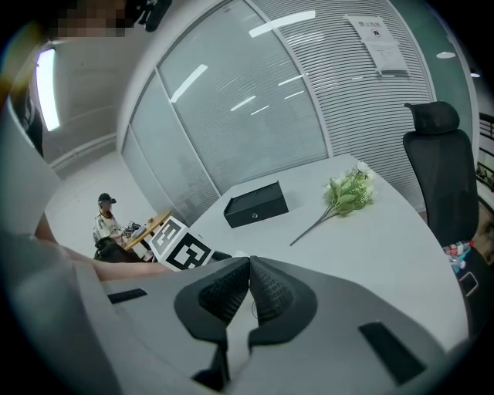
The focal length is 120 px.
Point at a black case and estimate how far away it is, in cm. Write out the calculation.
Location: (256, 204)
Edges: (225, 217), (283, 196)
Apparent size = √((283 − 225)² + (217 − 196)²) = 62 px
Physical size ≈ 23.9 cm
Depth = focal length × physical size / apparent size = 120 × 23.9 / 62 = 46.3 cm
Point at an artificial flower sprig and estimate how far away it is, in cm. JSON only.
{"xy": [346, 194], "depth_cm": 26.8}
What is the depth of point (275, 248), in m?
0.30
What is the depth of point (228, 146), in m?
0.96
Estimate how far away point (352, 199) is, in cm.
25.4
